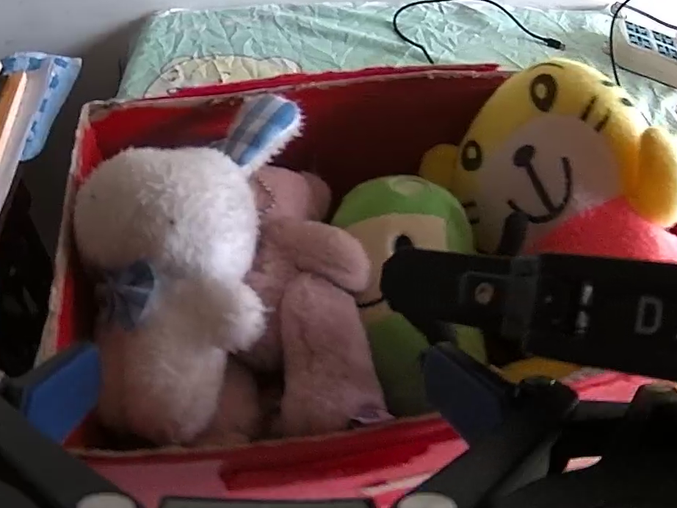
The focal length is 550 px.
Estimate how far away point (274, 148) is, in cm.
24.2
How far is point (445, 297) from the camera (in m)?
0.131
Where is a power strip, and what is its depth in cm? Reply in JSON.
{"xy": [645, 50], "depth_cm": 50.9}
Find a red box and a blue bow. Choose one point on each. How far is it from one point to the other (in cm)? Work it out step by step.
Red box: at (371, 123), depth ≈ 29.1 cm
Blue bow: at (123, 295), depth ≈ 19.2 cm
Difference in the image plane ≈ 13.5 cm
Depth difference = 29.1 − 19.2 = 9.9 cm
Total distance = √(difference in the image plane² + depth difference²) = √(13.5² + 9.9²) = 16.7 cm
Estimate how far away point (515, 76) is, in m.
0.250
